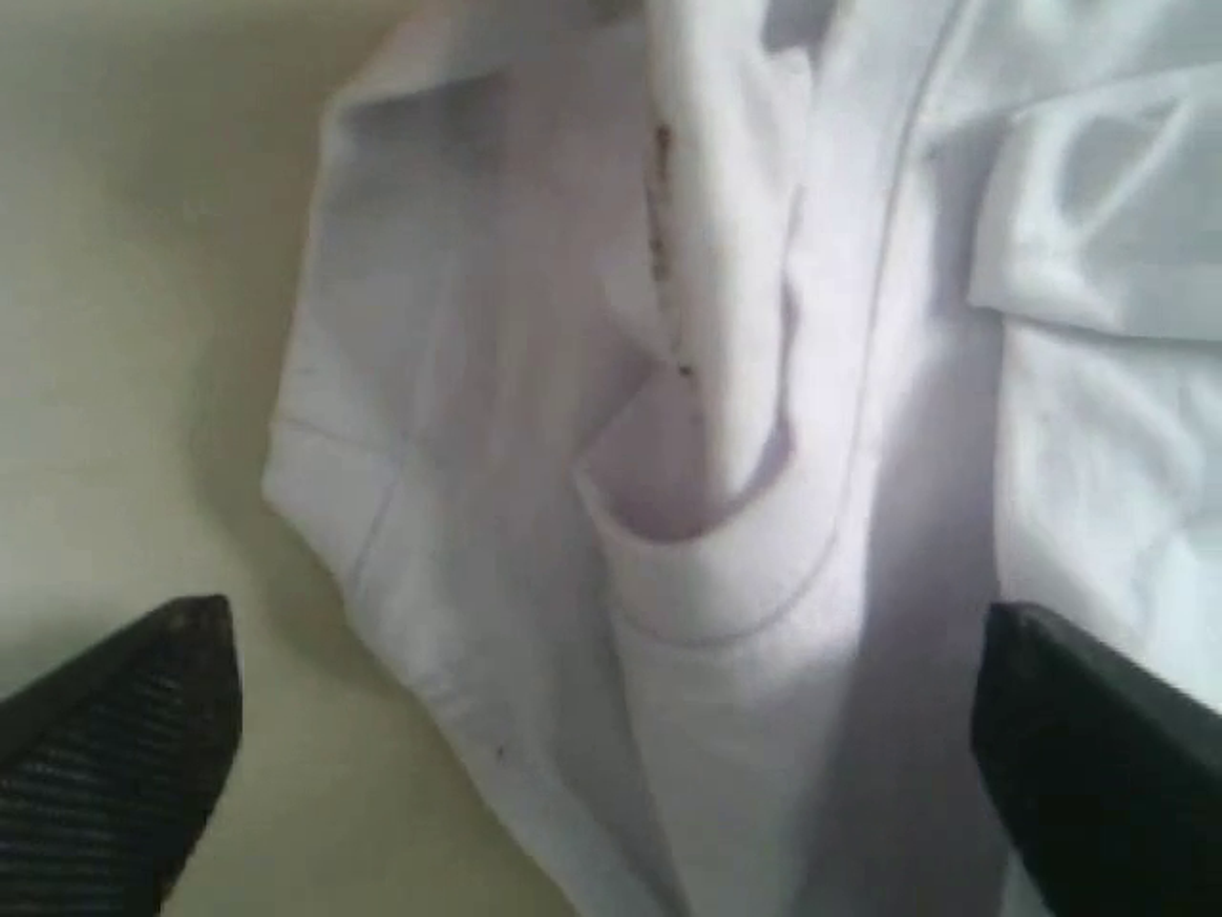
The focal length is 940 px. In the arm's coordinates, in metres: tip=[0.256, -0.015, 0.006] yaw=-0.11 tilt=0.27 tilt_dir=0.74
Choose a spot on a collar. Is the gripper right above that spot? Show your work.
Collar: at (716, 574)
Spot straight below the gripper: (620, 667)
Error right in the image ≈ 0.009 m
Error up in the image ≈ 0.016 m
Image right, in the arm's axes = (cos(yaw), sin(yaw)) = (cos(-0.11), sin(-0.11)) = (0.994, -0.110)
Image up, in the arm's axes = (-sin(yaw), cos(yaw)) = (0.110, 0.994)
Move = error right * image right + error up * image up = 0.009 * (0.994, -0.110) + 0.016 * (0.110, 0.994) = (0.011, 0.015) m
New position = tip + move = (0.256, -0.015) + (0.011, 0.015) = (0.267, 0.000) m
Length of the move = sqrt(0.011^2 + 0.015^2) = 0.019 m
Lined up (within 0.02 m)? 0.019 < 0.02, so yes
